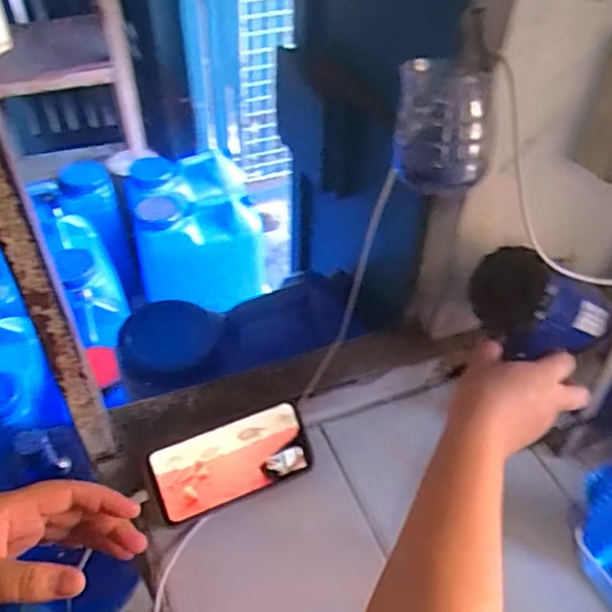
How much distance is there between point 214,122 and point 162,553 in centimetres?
218.5

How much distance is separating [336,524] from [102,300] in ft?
2.862

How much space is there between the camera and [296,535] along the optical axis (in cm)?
59.1

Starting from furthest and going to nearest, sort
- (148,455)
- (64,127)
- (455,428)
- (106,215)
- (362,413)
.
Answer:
1. (64,127)
2. (106,215)
3. (362,413)
4. (148,455)
5. (455,428)

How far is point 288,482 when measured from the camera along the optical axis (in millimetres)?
618

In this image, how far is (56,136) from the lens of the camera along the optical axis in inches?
76.82

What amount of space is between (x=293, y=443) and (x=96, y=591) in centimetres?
83.7

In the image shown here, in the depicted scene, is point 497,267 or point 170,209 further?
point 170,209

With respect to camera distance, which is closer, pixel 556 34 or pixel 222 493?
pixel 556 34

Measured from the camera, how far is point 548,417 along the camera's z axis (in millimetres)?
498

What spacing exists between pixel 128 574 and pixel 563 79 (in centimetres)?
115.2

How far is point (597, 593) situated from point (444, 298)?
0.308m

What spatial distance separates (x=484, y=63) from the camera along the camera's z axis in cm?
47.8

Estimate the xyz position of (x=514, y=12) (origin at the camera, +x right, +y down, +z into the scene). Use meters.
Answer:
(0.149, -0.209, 0.448)

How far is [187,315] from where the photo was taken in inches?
29.53

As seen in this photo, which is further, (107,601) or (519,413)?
(107,601)

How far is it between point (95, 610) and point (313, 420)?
84.4cm

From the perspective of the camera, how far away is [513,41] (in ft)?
1.532

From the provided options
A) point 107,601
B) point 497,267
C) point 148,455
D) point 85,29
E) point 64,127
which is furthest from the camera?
point 64,127

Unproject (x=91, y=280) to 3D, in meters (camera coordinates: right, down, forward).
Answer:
(-0.452, -0.053, 1.320)

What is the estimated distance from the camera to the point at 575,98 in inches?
20.77

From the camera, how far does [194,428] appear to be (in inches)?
24.05

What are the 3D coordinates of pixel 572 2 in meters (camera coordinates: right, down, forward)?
(0.198, -0.225, 0.466)
